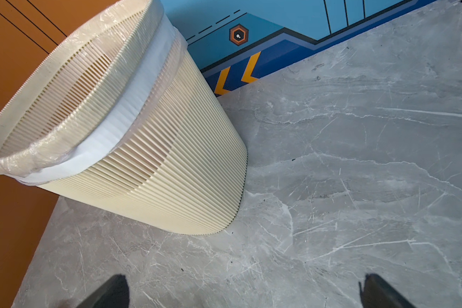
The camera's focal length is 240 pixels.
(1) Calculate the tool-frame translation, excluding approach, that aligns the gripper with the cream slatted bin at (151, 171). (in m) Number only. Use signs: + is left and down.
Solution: [0.103, 0.055]
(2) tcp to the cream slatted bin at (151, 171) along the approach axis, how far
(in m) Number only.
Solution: 0.172
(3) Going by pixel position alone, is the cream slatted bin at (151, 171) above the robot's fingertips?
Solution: yes
